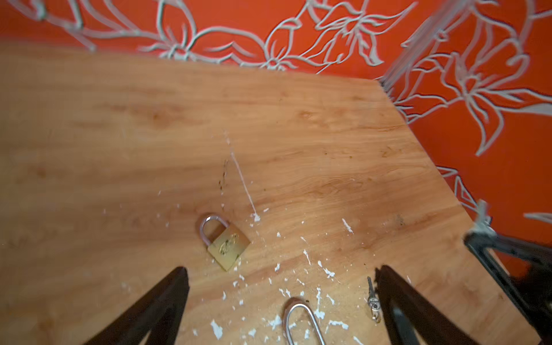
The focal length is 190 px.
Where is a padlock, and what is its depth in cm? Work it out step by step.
Location: (231, 243)
Edges: (201, 221), (239, 256)
Apparent span = sqrt((239 - 201)^2 + (256 - 221)^2) = 52 px
Real span ≈ 7.5 cm
Distance from the camera = focal length * real span / apparent span = 190 * 7.5 / 52 = 27.4 cm
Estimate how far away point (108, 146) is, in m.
0.30
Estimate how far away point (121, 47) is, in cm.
40.7
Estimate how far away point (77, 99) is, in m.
0.32
